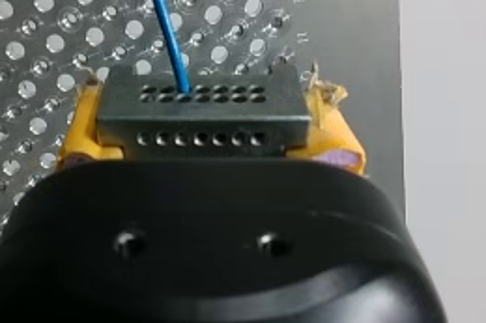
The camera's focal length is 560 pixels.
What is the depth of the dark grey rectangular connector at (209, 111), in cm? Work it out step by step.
True size ~ 4.8 cm
Edge pixels: (97, 113), (307, 110)
Size in pixels = sqrt((307 - 97)**2 + (113 - 110)**2) = 210 px
Distance = focal length * true size / size in pixels = 560 * 4.8 / 210 = 12.8 cm
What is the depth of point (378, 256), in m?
0.071
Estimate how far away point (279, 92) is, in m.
0.133
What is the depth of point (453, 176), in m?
0.324
